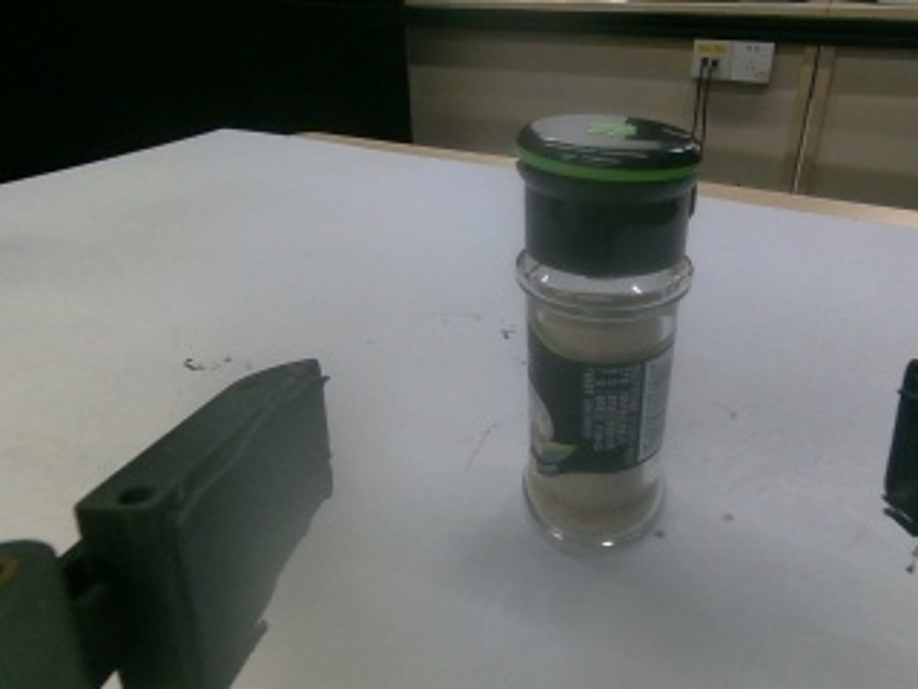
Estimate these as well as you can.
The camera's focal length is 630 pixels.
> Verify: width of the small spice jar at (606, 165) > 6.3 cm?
No.
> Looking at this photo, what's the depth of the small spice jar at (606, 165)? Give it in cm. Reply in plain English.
The small spice jar at (606, 165) has a depth from the camera of 12.2 cm.
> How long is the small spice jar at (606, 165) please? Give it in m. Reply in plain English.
Measured along its longest side, the small spice jar at (606, 165) is about 0.111 m.
